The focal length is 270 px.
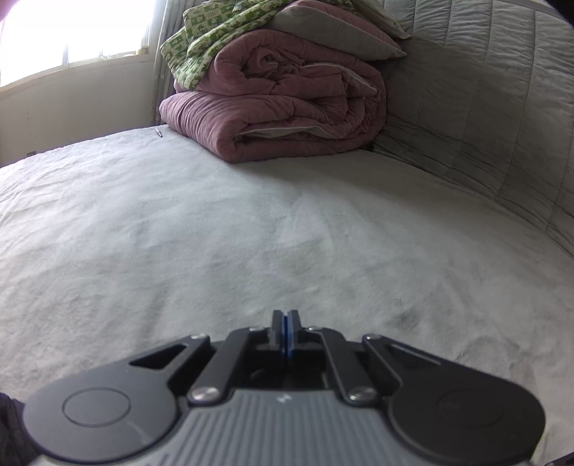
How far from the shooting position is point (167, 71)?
1.416 meters

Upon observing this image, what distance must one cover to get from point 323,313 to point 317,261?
6.5cm

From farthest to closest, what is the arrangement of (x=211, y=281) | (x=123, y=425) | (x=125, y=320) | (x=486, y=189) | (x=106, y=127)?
1. (x=106, y=127)
2. (x=486, y=189)
3. (x=211, y=281)
4. (x=125, y=320)
5. (x=123, y=425)

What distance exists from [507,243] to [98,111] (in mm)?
2271

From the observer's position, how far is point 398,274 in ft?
0.783

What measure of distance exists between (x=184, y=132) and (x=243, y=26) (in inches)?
13.56

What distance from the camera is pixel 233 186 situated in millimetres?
386

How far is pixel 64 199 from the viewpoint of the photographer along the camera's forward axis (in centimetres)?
32.9

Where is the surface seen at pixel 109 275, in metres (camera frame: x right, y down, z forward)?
(-0.156, 0.021, 0.203)

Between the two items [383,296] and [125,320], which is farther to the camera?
[383,296]

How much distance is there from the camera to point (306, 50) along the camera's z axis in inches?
19.47

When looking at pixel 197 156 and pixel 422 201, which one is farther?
pixel 197 156

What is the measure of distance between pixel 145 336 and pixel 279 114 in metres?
0.507

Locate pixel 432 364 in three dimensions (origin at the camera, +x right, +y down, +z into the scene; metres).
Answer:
(0.047, 0.035, 0.070)

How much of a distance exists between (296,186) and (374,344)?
1.147 ft

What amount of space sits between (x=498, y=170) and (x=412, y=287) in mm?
487

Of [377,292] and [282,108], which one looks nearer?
[377,292]

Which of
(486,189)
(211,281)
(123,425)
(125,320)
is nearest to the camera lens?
(123,425)

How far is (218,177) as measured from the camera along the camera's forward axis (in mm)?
416

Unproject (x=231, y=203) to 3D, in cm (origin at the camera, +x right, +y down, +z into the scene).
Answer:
(-6.6, -6.2, 33.4)

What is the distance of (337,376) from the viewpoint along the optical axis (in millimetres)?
67

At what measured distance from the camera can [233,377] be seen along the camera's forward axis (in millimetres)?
68

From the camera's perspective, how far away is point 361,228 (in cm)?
31.0
